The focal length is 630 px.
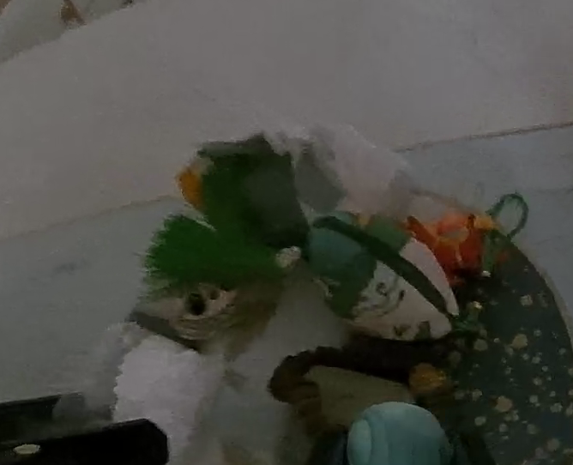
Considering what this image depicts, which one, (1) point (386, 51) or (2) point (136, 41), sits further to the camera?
(2) point (136, 41)

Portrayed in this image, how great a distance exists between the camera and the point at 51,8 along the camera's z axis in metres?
1.000

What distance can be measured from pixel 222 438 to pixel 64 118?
38.0cm

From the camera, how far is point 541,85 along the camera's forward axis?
331mm

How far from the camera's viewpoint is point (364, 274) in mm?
229

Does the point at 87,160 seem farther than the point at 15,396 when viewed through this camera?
Yes

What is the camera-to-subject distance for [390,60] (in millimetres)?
400

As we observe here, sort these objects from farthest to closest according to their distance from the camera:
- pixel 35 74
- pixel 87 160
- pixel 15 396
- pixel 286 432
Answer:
pixel 35 74 → pixel 87 160 → pixel 15 396 → pixel 286 432

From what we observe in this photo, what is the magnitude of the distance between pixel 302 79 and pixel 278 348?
206 mm

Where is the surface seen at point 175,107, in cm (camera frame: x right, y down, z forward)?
(-8.5, -9.4, 47.4)

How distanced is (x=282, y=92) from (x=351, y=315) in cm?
22.0

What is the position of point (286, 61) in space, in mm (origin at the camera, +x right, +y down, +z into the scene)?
(-2, -122, 449)

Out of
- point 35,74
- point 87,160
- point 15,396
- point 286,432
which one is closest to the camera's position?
point 286,432

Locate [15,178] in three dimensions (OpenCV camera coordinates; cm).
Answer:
(-24.0, -5.0, 52.7)

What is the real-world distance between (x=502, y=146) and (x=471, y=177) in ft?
0.082

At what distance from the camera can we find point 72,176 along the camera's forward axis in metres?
0.480

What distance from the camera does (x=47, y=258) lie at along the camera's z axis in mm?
429

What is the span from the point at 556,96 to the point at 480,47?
0.070m

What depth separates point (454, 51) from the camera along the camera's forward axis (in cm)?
38.0

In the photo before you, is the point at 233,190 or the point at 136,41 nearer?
the point at 233,190

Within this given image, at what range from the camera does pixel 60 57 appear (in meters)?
0.658

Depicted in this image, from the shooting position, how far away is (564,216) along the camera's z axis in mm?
272

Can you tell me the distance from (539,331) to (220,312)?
0.140m
